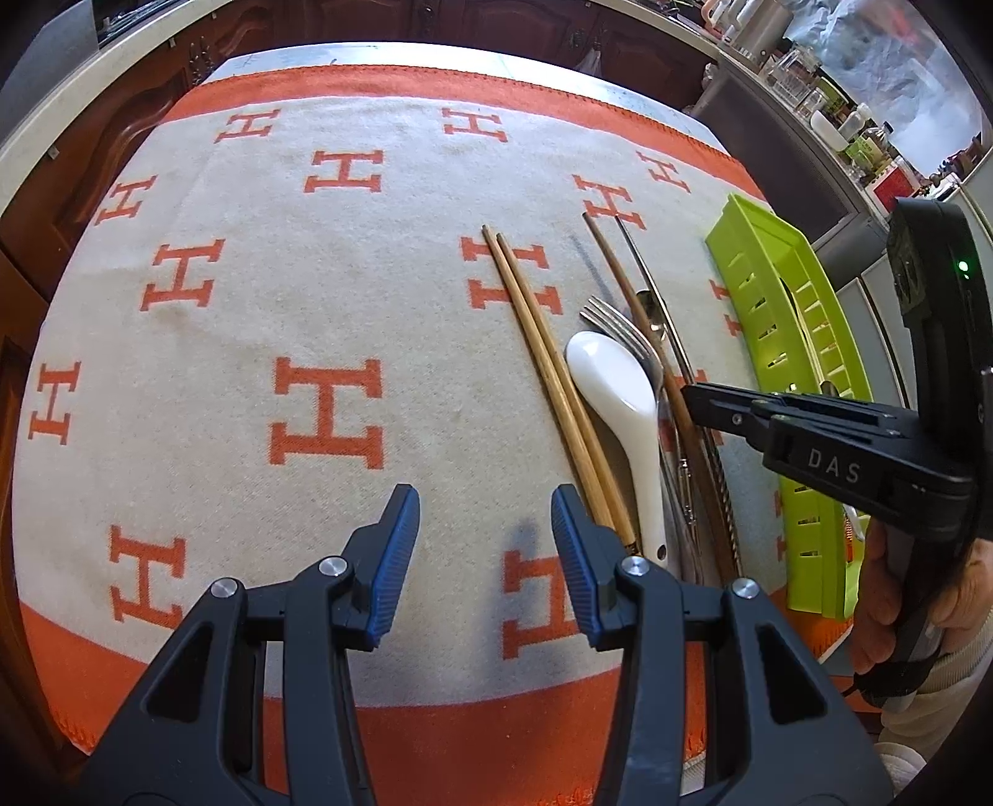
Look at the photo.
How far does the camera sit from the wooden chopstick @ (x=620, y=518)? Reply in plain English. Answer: The depth is 14.7 cm.
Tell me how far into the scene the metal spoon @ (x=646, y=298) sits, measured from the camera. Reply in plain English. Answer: Somewhere near 19.0 cm.
